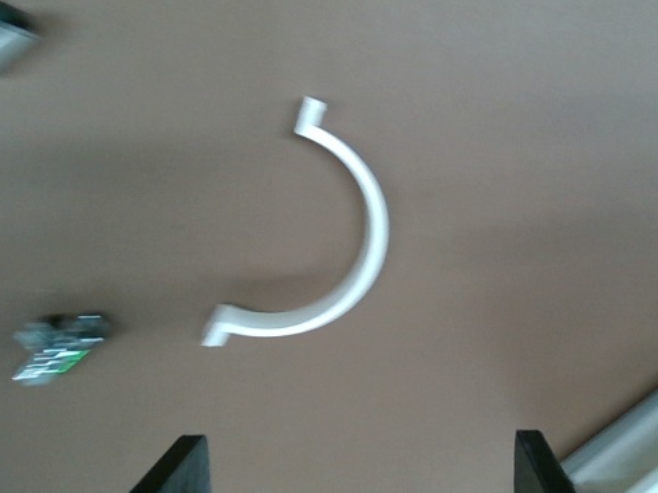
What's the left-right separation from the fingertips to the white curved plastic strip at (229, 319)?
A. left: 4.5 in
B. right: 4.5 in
A. left: 4.5 in

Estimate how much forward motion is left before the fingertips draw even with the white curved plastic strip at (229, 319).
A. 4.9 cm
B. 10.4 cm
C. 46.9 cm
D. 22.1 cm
D. 22.1 cm

